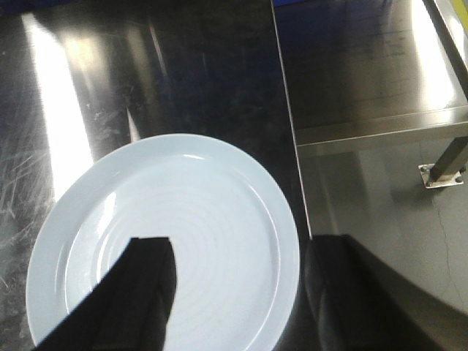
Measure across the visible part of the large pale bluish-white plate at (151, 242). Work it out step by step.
Real span ≈ 18.2 cm
Opposite edges: (36, 242), (297, 242)
Span in pixels = 297 − 36 = 261 px
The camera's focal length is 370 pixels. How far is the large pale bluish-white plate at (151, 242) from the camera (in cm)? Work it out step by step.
Distance = focal length × real span / span in pixels = 370 × 18.2 / 261 = 25.8 cm
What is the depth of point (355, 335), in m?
0.07
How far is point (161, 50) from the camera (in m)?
0.37
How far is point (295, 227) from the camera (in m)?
0.24
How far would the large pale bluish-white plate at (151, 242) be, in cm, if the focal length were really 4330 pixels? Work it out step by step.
Distance = focal length × real span / span in pixels = 4330 × 18.2 / 261 = 301.9 cm
